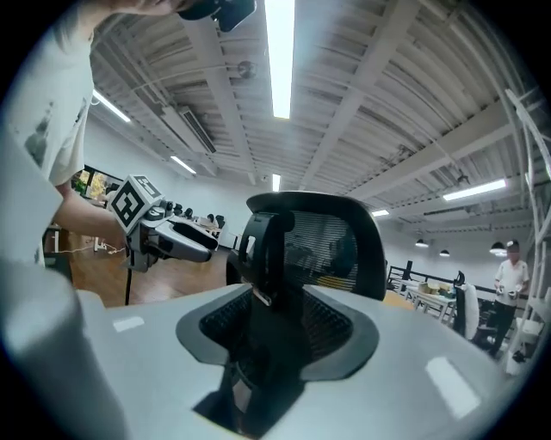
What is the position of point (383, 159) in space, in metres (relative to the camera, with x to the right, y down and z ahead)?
(2.144, -1.214, 2.048)

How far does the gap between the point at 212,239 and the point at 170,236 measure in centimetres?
9.3

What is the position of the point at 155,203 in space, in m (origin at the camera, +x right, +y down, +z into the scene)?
(-0.215, -0.029, 0.181)

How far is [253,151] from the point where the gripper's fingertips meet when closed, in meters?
3.67

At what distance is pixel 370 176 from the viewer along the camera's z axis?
9.062ft

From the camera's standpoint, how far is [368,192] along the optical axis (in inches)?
115.85

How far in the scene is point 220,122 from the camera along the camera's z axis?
2.23 meters

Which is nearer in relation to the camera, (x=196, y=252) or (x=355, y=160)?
(x=196, y=252)

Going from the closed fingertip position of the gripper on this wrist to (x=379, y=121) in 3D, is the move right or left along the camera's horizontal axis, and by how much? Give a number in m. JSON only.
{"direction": "right", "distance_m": 1.524}

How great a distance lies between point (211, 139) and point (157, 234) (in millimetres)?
3760

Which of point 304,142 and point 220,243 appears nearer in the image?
point 304,142

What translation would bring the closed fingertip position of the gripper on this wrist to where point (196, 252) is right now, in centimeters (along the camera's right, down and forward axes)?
(-11.6, -0.3, 7.3)

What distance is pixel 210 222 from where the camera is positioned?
156.85 inches

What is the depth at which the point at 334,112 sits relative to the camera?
4.993 ft

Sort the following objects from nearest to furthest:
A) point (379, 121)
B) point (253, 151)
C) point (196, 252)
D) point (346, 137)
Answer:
point (196, 252) < point (379, 121) < point (346, 137) < point (253, 151)

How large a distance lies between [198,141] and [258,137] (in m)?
1.46

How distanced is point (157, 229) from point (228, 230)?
471.2 centimetres

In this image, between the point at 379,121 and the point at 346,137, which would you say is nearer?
the point at 379,121

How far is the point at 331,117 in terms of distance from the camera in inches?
64.15

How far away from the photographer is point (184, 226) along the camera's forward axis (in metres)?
0.24

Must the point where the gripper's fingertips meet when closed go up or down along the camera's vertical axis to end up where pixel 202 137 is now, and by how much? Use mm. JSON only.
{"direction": "up", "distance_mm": 1882}

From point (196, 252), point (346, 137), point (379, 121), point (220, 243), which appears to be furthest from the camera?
point (220, 243)

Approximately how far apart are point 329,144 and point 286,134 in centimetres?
91.8

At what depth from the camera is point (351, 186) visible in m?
3.58

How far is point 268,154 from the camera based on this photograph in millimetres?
3170

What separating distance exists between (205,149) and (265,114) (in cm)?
194.7

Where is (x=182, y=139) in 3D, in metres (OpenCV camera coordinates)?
(-2.448, -2.093, 2.648)
